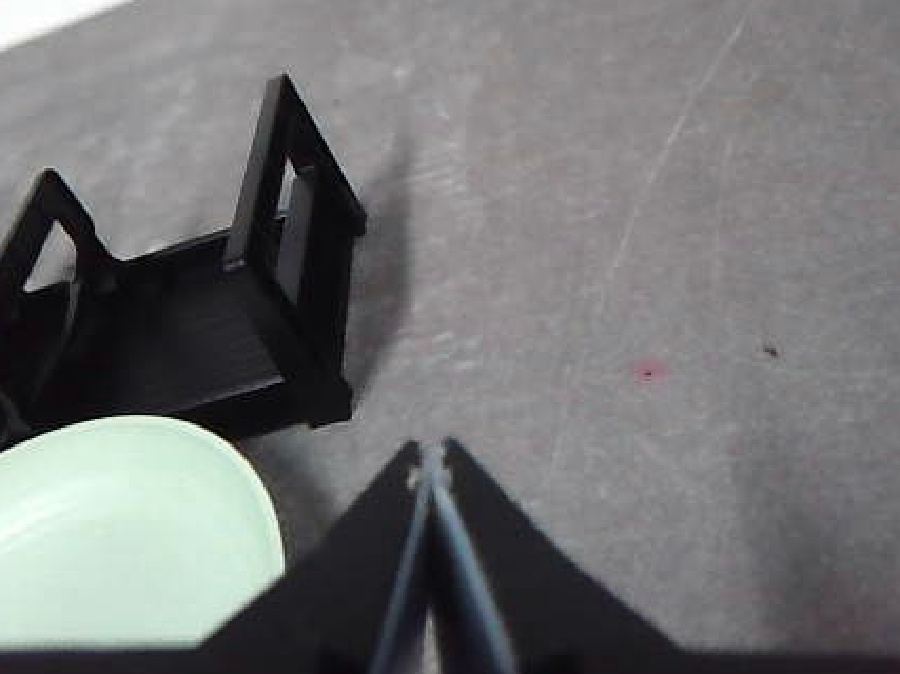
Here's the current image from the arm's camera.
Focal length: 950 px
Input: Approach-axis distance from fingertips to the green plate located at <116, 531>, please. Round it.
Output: approximately 16 cm
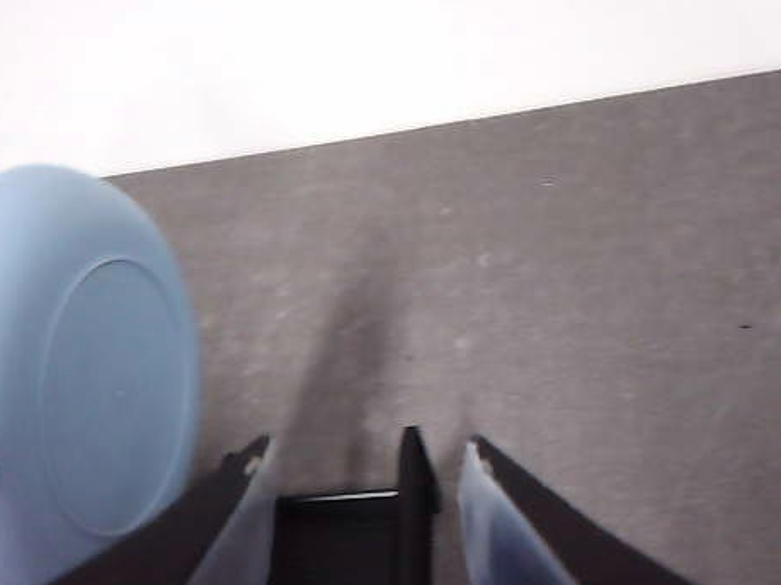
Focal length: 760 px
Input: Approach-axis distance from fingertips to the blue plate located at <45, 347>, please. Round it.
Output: approximately 14 cm
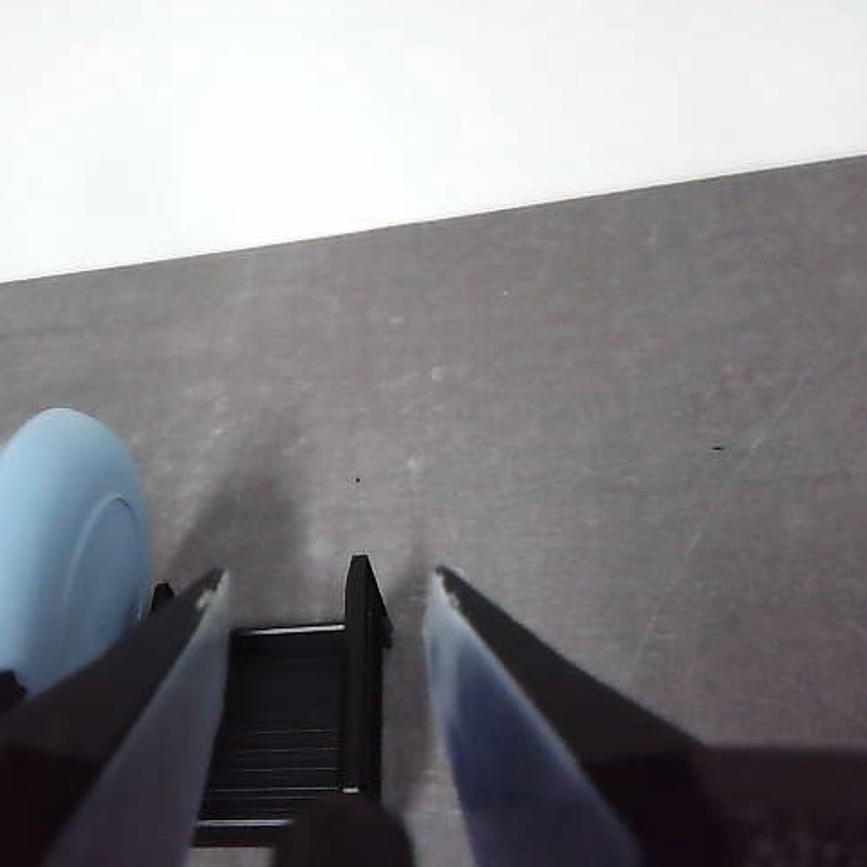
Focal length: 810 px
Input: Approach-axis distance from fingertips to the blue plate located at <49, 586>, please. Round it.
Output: approximately 15 cm
